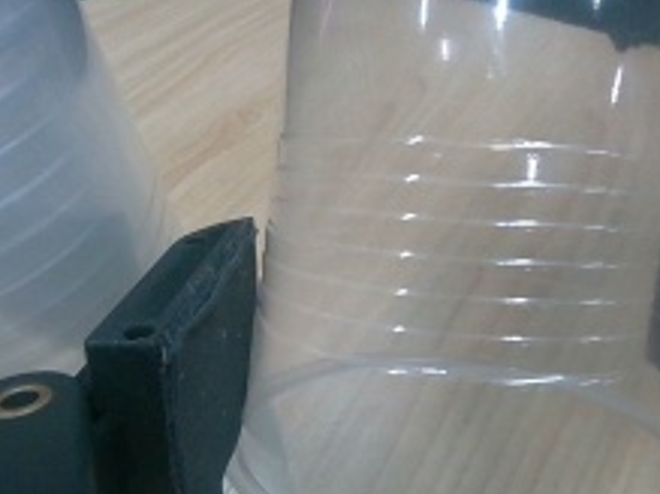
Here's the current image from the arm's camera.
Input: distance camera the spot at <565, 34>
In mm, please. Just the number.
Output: 75
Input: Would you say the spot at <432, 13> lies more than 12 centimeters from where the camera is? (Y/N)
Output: N
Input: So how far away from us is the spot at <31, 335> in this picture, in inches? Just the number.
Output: 2.9
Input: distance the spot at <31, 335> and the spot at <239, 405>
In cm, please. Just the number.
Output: 2.9
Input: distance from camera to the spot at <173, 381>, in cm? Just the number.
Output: 7.1
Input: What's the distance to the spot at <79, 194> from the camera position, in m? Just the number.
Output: 0.084
